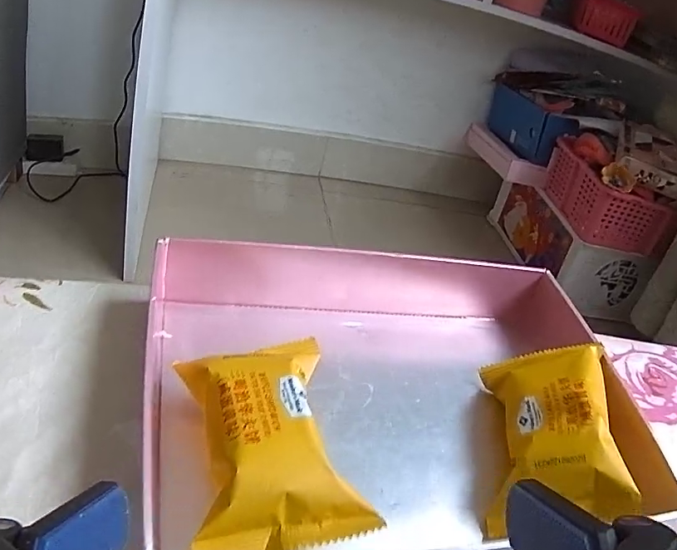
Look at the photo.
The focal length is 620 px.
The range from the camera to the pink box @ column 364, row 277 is 36.6 cm.
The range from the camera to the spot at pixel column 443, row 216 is 122.0 cm.
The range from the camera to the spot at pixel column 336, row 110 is 116.3 cm.
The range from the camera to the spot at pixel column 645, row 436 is 28.4 cm.
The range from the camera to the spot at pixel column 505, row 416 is 30.8 cm.
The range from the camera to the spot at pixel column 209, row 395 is 25.3 cm.
